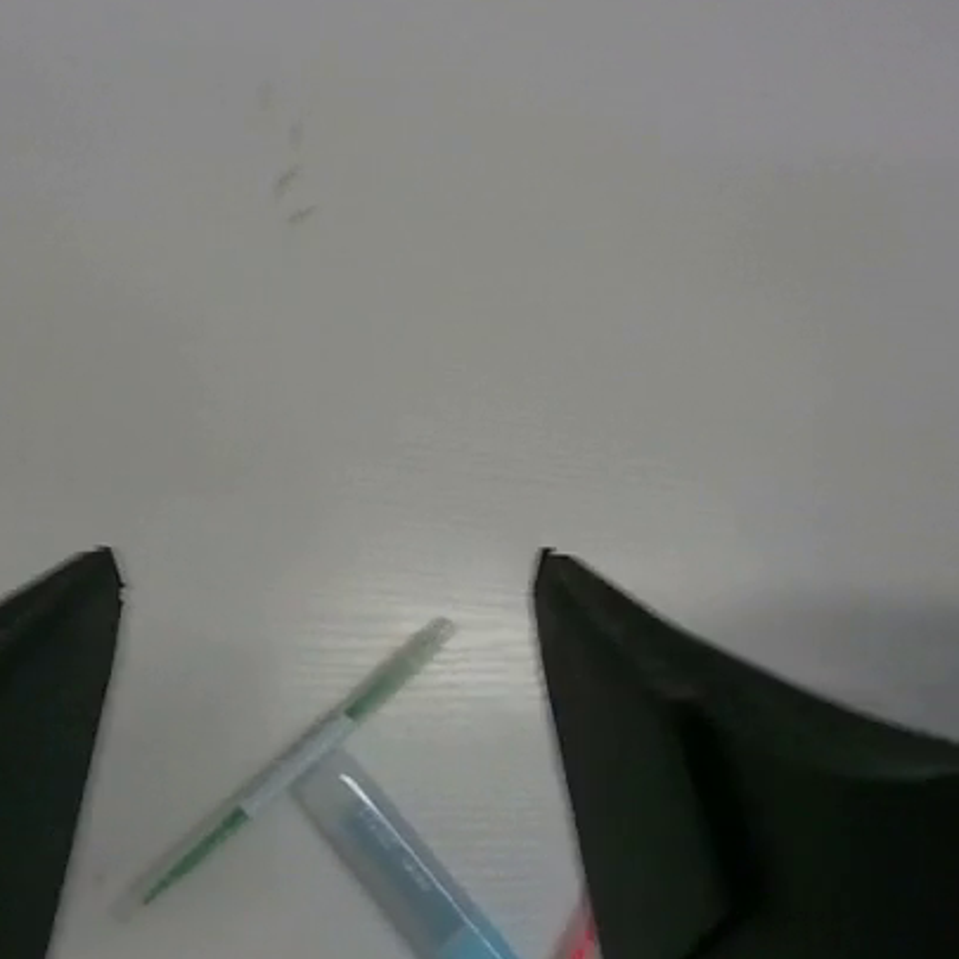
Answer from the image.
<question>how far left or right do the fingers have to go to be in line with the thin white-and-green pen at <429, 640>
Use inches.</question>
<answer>right: 1.2</answer>
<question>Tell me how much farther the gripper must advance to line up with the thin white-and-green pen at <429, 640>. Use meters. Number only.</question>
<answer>0.091</answer>
